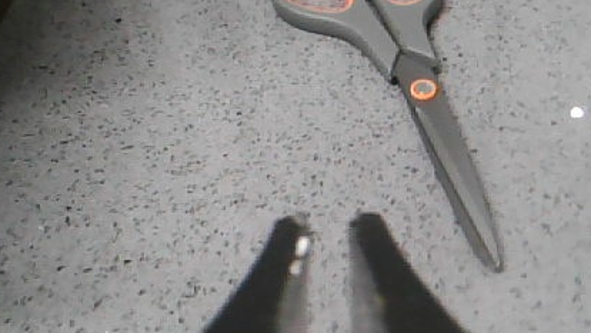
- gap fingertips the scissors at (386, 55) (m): 0.19
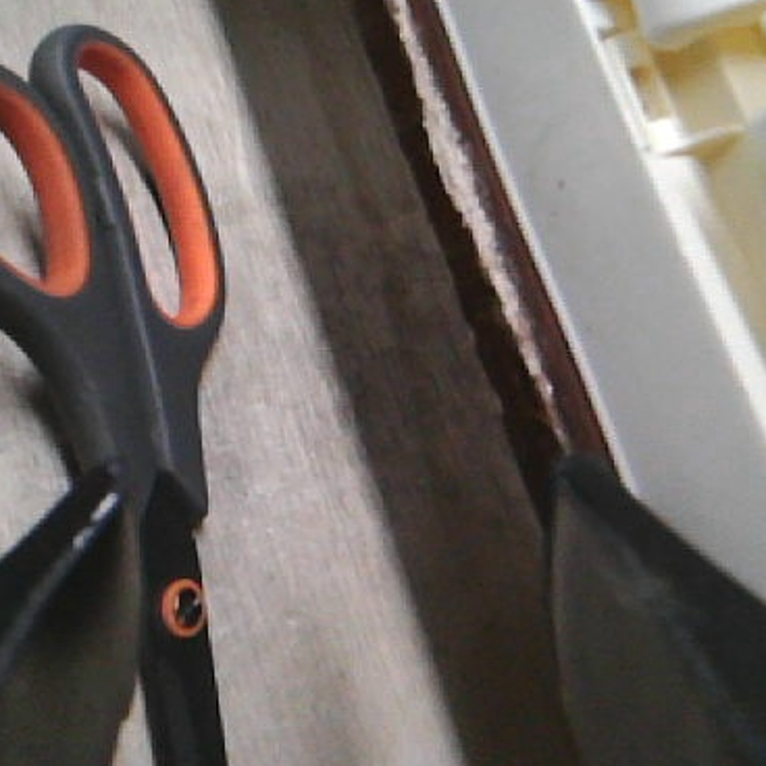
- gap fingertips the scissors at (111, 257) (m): 0.10
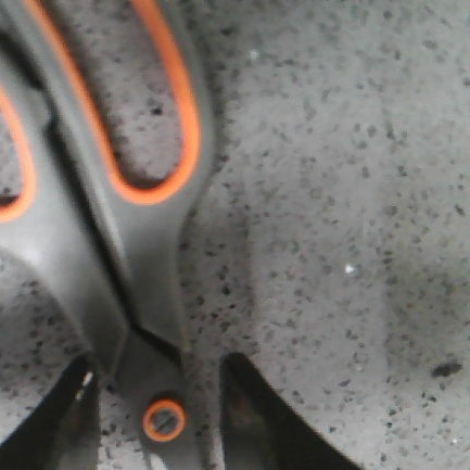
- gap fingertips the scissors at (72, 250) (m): 0.04
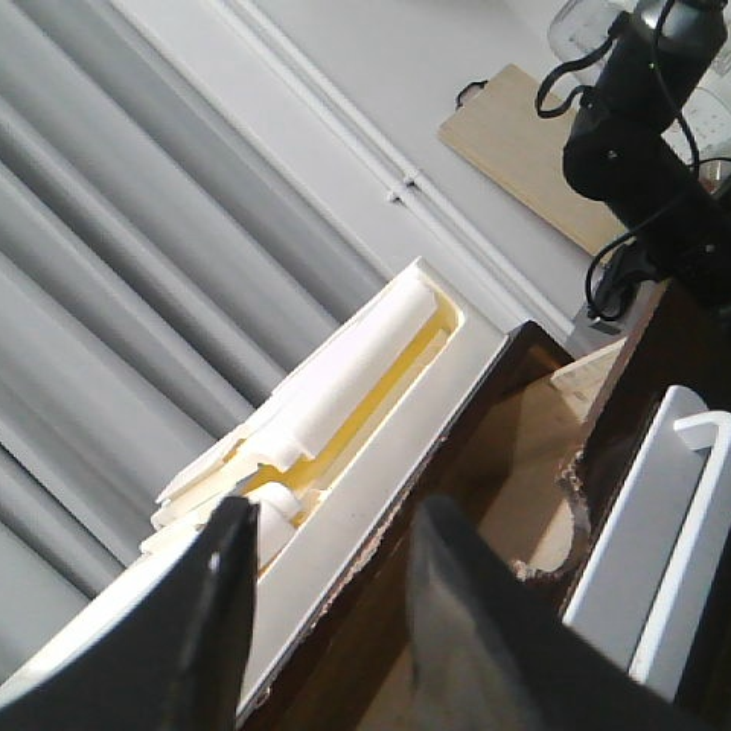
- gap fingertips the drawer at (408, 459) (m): 0.27
